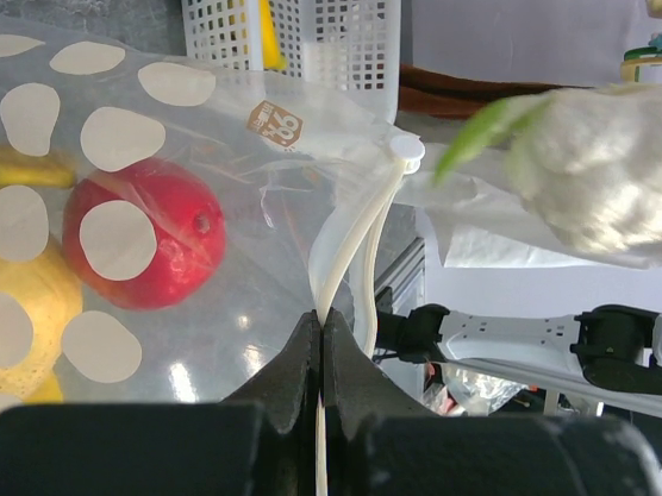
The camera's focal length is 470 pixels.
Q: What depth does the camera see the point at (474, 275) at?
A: Approx. 102.0 cm.
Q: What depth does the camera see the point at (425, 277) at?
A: Approx. 107.5 cm.
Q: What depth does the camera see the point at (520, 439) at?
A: Approx. 3.2 cm.
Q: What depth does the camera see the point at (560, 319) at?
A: Approx. 63.0 cm.
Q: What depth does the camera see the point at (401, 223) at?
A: Approx. 92.0 cm.
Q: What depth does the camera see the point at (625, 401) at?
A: Approx. 79.2 cm.
